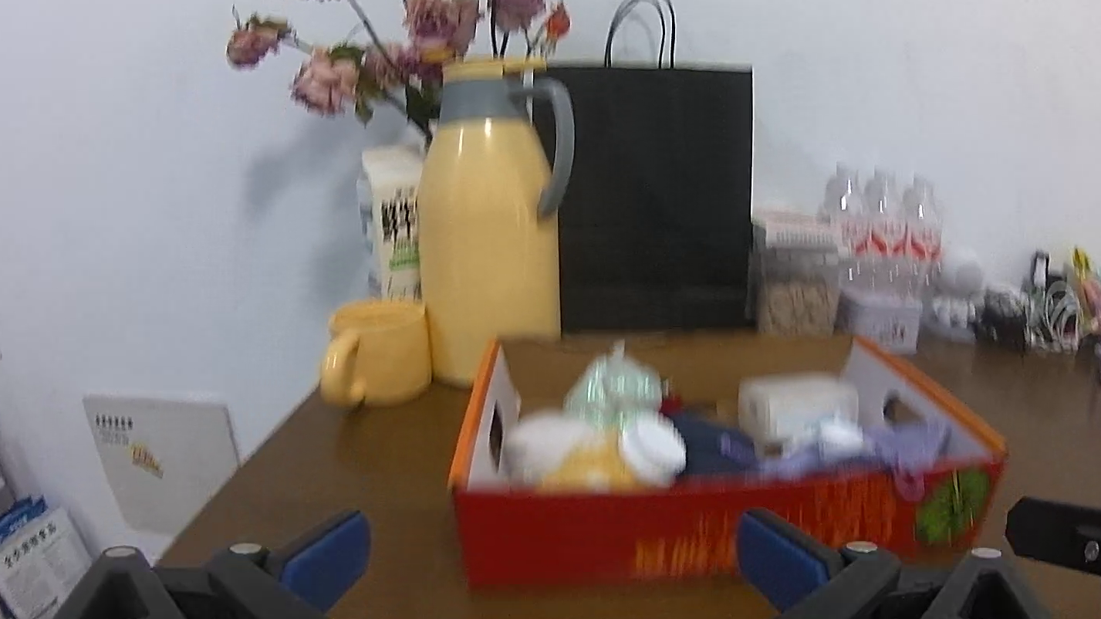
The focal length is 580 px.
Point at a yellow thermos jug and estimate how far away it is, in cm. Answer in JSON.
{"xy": [487, 195], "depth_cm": 49.9}
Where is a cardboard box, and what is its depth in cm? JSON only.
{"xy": [521, 536], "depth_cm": 27.6}
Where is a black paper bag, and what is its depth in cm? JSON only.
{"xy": [654, 216], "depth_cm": 63.7}
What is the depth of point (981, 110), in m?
0.630
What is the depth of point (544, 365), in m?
0.485
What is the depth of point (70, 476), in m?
1.016
